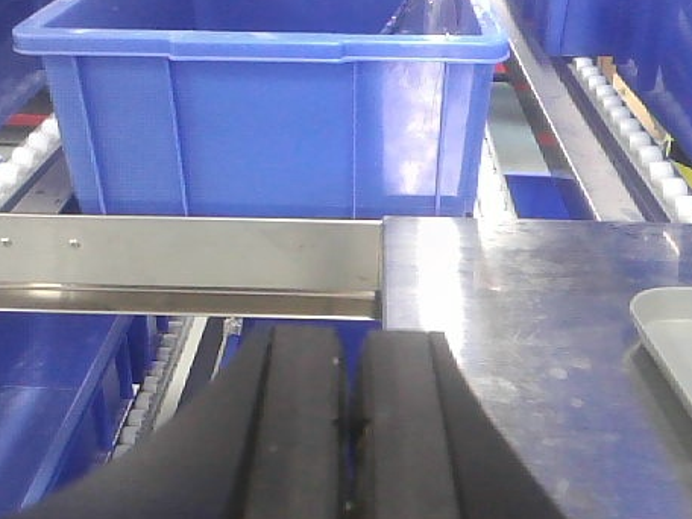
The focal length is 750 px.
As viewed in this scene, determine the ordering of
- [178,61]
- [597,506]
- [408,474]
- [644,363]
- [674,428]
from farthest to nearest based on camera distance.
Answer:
[178,61], [644,363], [674,428], [597,506], [408,474]

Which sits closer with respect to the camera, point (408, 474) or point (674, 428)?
point (408, 474)

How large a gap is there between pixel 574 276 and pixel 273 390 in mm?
402

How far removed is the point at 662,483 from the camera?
31.8cm

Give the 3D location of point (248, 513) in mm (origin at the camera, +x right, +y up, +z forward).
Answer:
(-10, -25, 77)

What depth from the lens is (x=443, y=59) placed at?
20.33 inches

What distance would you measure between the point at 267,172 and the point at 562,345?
0.877 feet

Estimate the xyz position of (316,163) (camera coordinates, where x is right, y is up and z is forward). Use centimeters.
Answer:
(-2.3, 7.4, 56.8)

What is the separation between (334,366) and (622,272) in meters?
0.41

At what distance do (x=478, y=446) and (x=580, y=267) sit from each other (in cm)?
41.6

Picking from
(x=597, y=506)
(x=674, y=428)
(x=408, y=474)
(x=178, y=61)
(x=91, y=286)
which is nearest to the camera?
(x=408, y=474)

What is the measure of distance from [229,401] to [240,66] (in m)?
0.46

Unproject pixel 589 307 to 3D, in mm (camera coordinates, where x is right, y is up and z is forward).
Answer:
(141, -27, 441)

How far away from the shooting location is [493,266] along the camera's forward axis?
0.48m

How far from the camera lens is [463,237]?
1.714 ft

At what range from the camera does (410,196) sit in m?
0.58

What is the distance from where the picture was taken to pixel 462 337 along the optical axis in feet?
1.35

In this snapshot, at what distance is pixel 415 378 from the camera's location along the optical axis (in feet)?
0.34

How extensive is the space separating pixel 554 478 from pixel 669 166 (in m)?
0.48

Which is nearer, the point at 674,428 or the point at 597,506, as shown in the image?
the point at 597,506

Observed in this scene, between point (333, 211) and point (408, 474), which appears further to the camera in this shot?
point (333, 211)

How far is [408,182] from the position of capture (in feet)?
1.89

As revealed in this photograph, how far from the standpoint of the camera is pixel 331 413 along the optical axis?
98 millimetres
